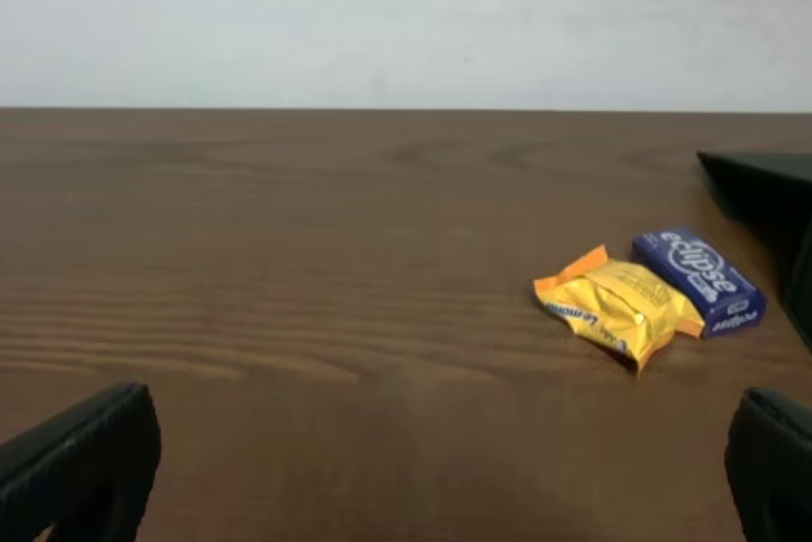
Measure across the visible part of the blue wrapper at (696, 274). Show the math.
Real size: about 7.2 cm
Opposite edges: (658, 232), (743, 326)
Size in the image = sqrt((743 - 658)^2 + (326 - 232)^2) = 127 px
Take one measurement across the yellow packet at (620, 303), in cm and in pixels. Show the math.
Real size: about 5.0 cm
Opposite edges: (594, 340), (645, 269)
Size in the image = sqrt((645 - 594)^2 + (340 - 269)^2) = 87 px
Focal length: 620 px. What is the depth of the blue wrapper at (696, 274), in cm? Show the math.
Distance from the camera = focal length * real size / size in the image = 620 * 7.2 / 127 = 35.1 cm
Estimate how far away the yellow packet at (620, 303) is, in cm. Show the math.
Distance from the camera = focal length * real size / size in the image = 620 * 5.0 / 87 = 35.6 cm
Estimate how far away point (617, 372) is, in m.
0.323
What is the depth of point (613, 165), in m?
0.514
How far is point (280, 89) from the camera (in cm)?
61.3
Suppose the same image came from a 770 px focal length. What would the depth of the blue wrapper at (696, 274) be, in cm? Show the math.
Distance from the camera = focal length * real size / size in the image = 770 * 7.2 / 127 = 43.7 cm
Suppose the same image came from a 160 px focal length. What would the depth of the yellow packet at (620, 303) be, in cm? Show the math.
Distance from the camera = focal length * real size / size in the image = 160 * 5.0 / 87 = 9.2 cm
